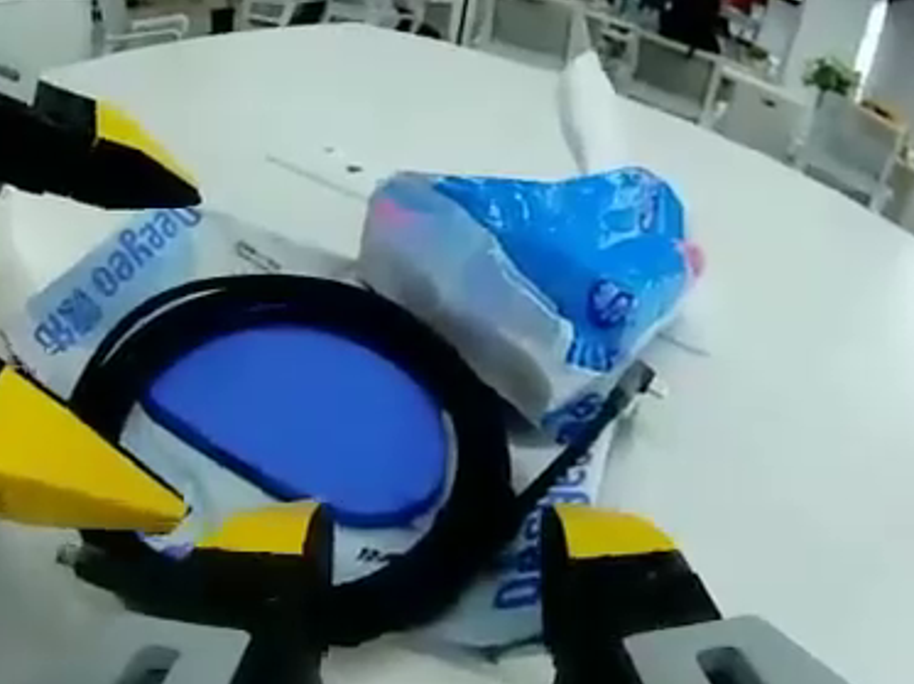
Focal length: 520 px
the blue tissue pack real width - 8.9 cm.
Euclidean the blue tissue pack at (540,263)–the blue disc at (283,415) - 9.3 cm.
the blue disc distance to camera - 15.3 cm.
